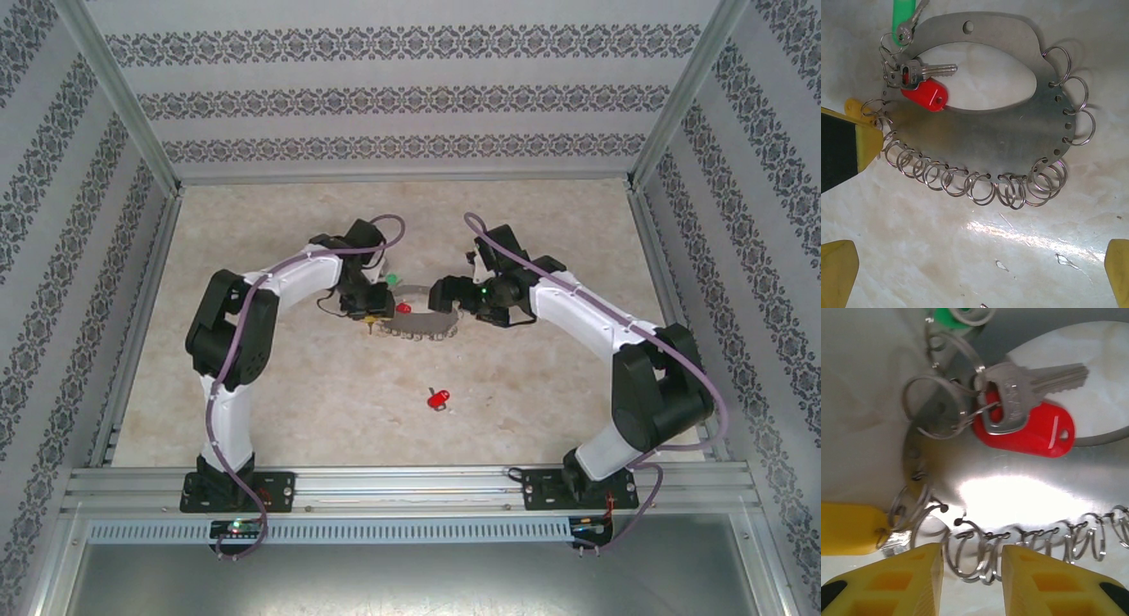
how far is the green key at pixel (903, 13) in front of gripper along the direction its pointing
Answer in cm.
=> Estimated 16.9 cm.
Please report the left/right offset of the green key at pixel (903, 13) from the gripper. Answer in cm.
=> Roughly 6.3 cm left for the green key at pixel (903, 13).
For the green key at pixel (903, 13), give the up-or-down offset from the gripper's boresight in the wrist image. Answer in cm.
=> Looks like 8.9 cm up.
